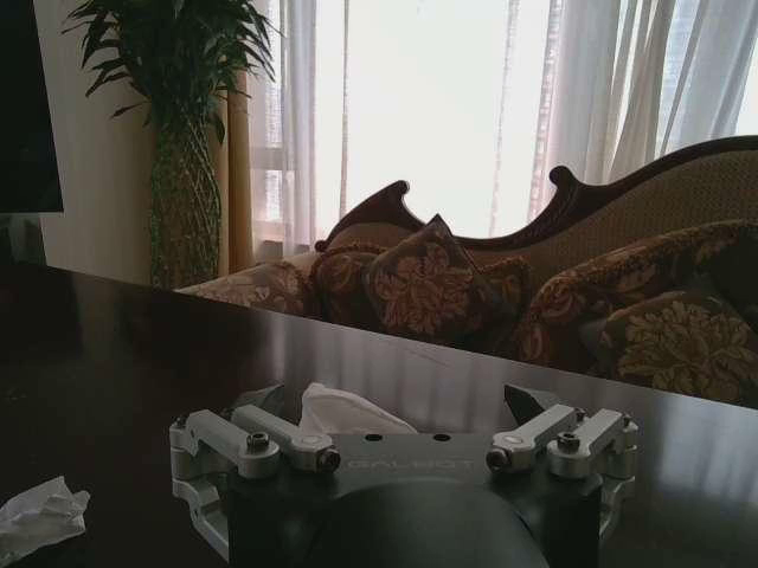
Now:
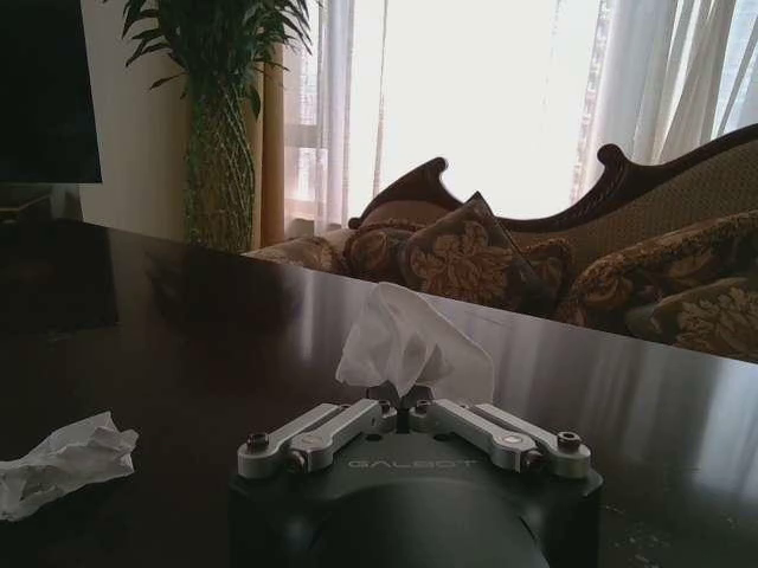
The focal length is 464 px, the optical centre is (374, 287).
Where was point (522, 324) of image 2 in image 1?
[457, 360]
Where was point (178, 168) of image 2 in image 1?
[143, 193]
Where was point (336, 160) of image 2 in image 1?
[303, 183]
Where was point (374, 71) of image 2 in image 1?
[337, 96]
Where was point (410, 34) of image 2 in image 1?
[370, 60]
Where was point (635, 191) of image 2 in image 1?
[585, 209]
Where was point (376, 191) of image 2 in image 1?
[342, 212]
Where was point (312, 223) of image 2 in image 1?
[280, 244]
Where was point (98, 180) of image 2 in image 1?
[60, 209]
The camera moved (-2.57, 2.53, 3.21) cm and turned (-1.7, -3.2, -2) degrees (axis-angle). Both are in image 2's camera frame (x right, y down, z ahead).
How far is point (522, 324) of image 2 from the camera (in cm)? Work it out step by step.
In image 1: (457, 360)
Lens distortion: small
Corrected for the turn = (457, 360) rotated by (1.7, 3.2, 2) degrees = (481, 350)
Disparity in x = 481 − 522 = -41 px
Pixels from centre = 481 − 374 = 107 px
Depth = (focal length × move right − pixels from centre × move ahead) ÷ disparity = (464 × (-2.57) − 107 × 3.21) ÷ (-41) = (-1192.48 − 343.47) ÷ (-41) = -1535.95 ÷ (-41) = 37.5 cm
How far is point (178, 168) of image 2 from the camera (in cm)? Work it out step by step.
In image 1: (143, 193)
Lens distortion: small
Corrected for the turn = (143, 193) rotated by (1.7, 3.2, 2) degrees = (177, 174)
Disparity in y = 174 − 168 = 6 px, too small to triangulate
Depth ≈ 267.6 cm
